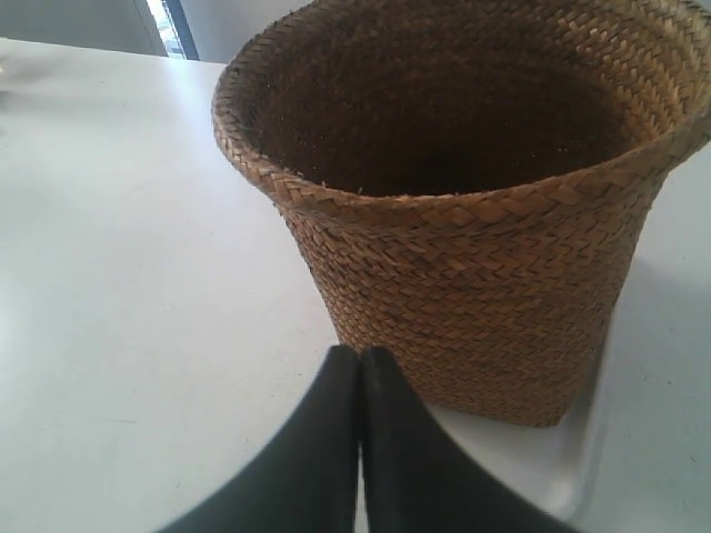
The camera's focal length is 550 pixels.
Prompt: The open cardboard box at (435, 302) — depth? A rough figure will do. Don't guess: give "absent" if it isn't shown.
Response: absent

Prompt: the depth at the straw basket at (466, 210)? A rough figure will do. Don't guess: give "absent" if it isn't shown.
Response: 20 centimetres

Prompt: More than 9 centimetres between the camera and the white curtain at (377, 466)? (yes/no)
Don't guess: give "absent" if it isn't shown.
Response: absent

